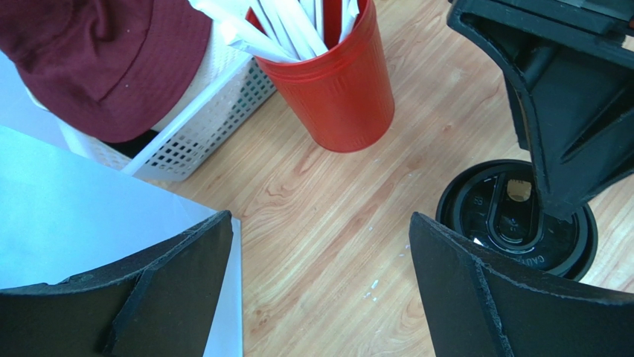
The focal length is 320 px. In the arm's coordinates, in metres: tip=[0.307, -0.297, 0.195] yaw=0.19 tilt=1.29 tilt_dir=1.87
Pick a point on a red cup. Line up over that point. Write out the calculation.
Red cup: pixel (342, 82)
Going straight down, the gripper lands at: (382, 270)
Offset right in the picture ≈ -0.005 m
Offset up in the picture ≈ 0.130 m
Picture right, in the arm's axes = (cos(yaw), sin(yaw)) = (cos(0.19), sin(0.19)) = (0.982, 0.189)
Picture up, in the arm's axes = (-sin(yaw), cos(yaw)) = (-0.189, 0.982)
Move = offset right · picture right + offset up · picture up = -0.005 · (0.982, 0.189) + 0.130 · (-0.189, 0.982) = (-0.029, 0.127) m
Target = tip + move = (0.307, -0.297) + (-0.029, 0.127) = (0.278, -0.170) m
Length of the move = √((-0.029)² + 0.127²) = 0.130 m
Lined up to begin with (within 0.02 m)? 0.130 ≥ 0.02, so no
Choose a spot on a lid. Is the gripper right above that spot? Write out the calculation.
Lid: pixel (517, 219)
Going straight down, the gripper lands at: (382, 270)
Offset right in the picture ≈ 0.098 m
Offset up in the picture ≈ 0.014 m
Picture right, in the arm's axes = (cos(yaw), sin(yaw)) = (cos(0.19), sin(0.19)) = (0.982, 0.189)
Picture up, in the arm's axes = (-sin(yaw), cos(yaw)) = (-0.189, 0.982)
Move = offset right · picture right + offset up · picture up = 0.098 · (0.982, 0.189) + 0.014 · (-0.189, 0.982) = (0.094, 0.032) m
Target = tip + move = (0.307, -0.297) + (0.094, 0.032) = (0.401, -0.265) m
Length of the move = √(0.094² + 0.032²) = 0.099 m
Lined up (within 0.02 m)? 0.099 ≥ 0.02, so no
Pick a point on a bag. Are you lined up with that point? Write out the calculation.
Bag: pixel (74, 201)
Going straight down, the gripper lands at: (382, 270)
Offset right in the picture ≈ -0.154 m
Offset up in the picture ≈ 0.020 m
Picture right, in the arm's axes = (cos(yaw), sin(yaw)) = (cos(0.19), sin(0.19)) = (0.982, 0.189)
Picture up, in the arm's axes = (-sin(yaw), cos(yaw)) = (-0.189, 0.982)
Move = offset right · picture right + offset up · picture up = -0.154 · (0.982, 0.189) + 0.020 · (-0.189, 0.982) = (-0.155, -0.009) m
Target = tip + move = (0.307, -0.297) + (-0.155, -0.009) = (0.152, -0.306) m
Length of the move = √((-0.155)² + (-0.009)²) = 0.155 m
Lined up (within 0.02 m)? 0.155 ≥ 0.02, so no
